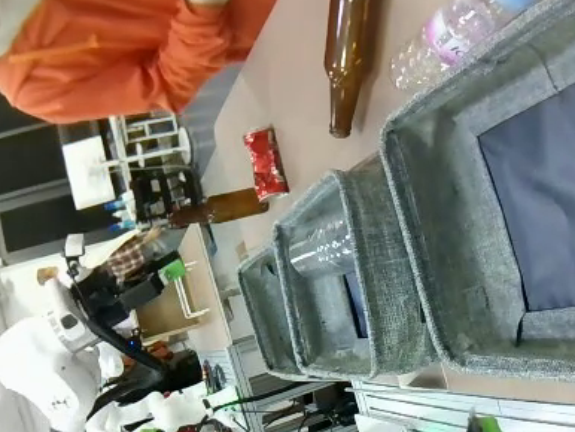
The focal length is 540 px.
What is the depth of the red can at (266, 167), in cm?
94.9
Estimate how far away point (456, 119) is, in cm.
44.8
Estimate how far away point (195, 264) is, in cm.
255.8
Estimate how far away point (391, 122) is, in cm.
42.7
